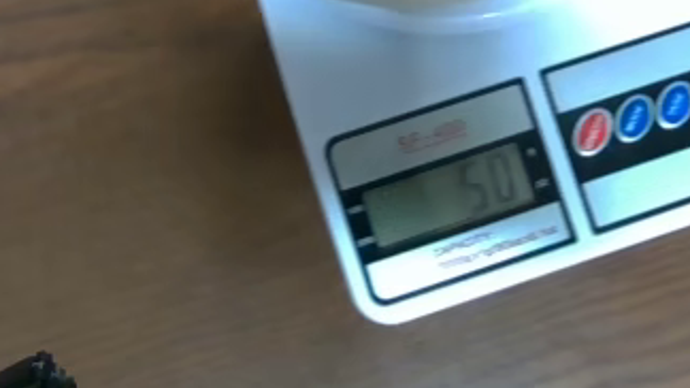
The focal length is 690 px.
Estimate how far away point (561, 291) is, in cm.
23.1
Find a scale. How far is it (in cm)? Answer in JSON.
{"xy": [537, 126], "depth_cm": 22.2}
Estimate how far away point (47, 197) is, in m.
0.238
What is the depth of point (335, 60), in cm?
22.3
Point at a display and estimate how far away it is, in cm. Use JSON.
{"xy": [471, 188], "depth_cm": 22.0}
